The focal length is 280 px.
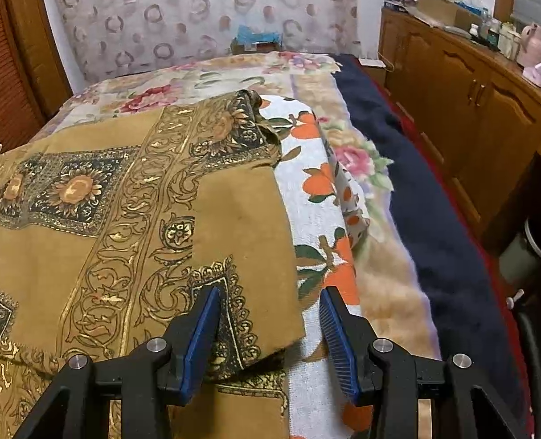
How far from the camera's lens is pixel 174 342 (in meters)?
0.076

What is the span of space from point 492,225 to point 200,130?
1155mm

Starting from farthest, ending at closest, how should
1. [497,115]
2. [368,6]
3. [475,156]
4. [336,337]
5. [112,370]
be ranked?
[368,6]
[475,156]
[497,115]
[336,337]
[112,370]

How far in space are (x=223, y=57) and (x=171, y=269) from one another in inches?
50.06

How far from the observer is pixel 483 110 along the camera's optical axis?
0.793 metres

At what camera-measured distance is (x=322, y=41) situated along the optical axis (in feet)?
5.176

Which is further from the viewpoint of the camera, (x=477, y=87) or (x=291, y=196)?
(x=477, y=87)

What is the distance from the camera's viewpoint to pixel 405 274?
0.417 m

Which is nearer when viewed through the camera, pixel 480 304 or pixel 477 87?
pixel 480 304

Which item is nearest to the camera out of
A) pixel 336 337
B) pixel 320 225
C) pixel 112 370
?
pixel 112 370

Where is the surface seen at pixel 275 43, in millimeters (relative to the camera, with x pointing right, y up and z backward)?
(30, 1074, -1445)

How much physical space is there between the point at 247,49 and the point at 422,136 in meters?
1.151

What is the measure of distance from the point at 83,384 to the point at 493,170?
121.6 cm

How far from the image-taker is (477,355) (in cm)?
30.9

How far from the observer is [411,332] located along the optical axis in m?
0.361

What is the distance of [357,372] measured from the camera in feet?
0.214

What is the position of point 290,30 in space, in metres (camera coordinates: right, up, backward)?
(0.131, 1.264, -1.531)

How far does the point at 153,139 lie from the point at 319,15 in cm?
180.6

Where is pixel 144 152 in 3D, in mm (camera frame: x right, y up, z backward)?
(-109, 59, -217)

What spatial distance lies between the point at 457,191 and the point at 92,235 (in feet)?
4.451

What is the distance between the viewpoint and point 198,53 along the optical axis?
5.359 ft

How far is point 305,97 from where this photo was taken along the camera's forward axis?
2.696 ft

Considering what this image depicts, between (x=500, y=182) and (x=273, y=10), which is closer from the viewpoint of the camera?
(x=500, y=182)
